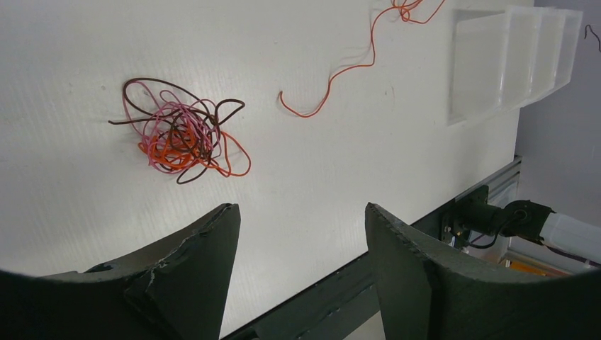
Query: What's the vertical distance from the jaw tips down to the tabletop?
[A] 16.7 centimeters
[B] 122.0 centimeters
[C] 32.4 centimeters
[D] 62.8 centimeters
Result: [A] 16.7 centimeters
